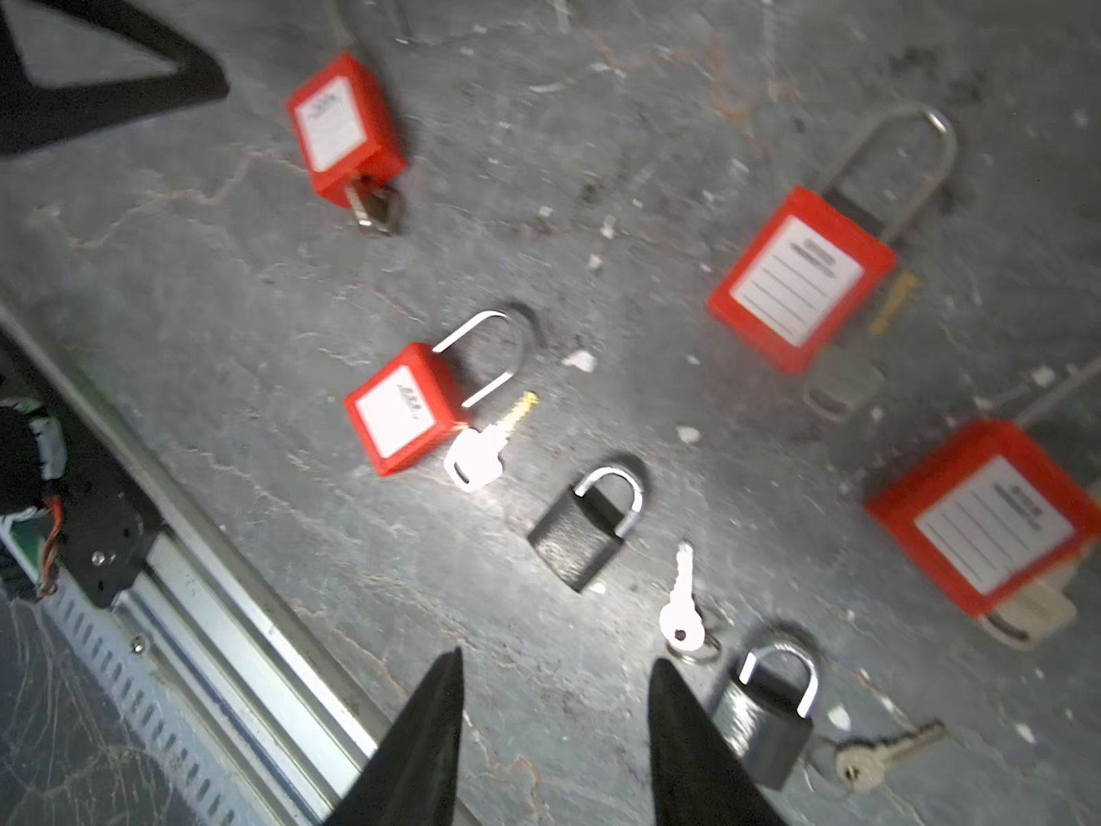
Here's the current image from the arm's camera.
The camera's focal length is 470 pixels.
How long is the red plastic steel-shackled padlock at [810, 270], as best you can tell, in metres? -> 0.097 m
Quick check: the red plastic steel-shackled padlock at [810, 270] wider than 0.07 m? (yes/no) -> no
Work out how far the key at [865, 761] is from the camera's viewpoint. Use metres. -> 0.169 m
